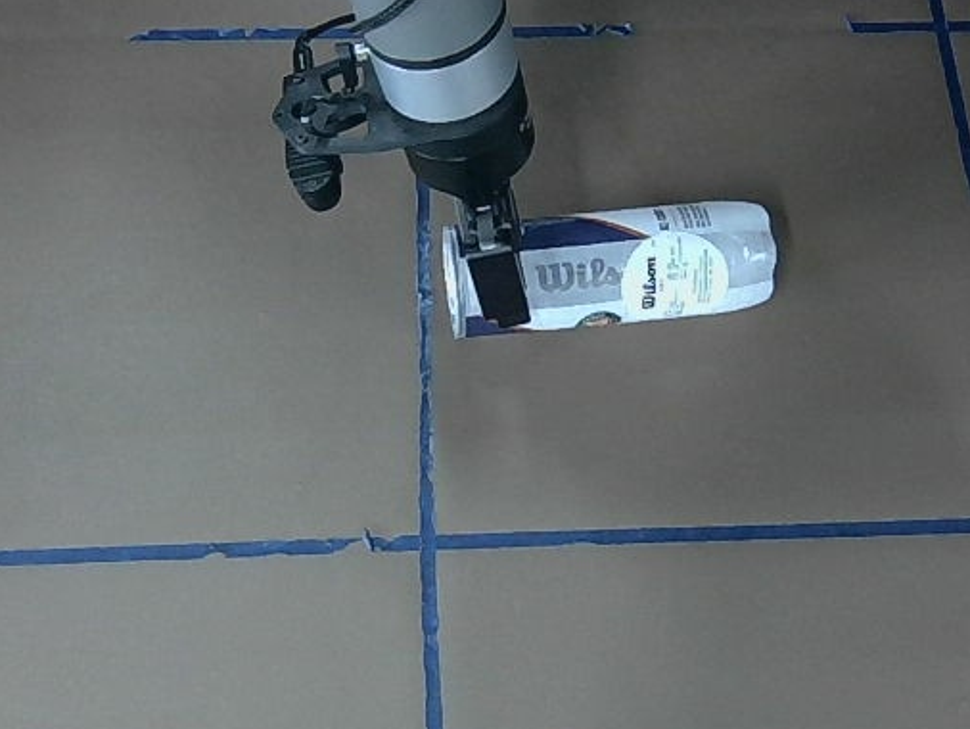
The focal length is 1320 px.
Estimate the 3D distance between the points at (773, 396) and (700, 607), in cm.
15.5
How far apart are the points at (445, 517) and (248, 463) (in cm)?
13.2
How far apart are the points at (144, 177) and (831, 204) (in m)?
0.489
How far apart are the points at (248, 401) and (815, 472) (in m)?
0.375
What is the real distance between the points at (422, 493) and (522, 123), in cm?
25.1
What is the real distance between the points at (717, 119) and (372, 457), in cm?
36.2
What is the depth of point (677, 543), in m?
0.841
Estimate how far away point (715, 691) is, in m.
0.806
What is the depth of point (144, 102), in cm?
96.1
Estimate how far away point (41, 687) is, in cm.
78.6
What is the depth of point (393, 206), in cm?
92.8
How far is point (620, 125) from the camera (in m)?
0.969
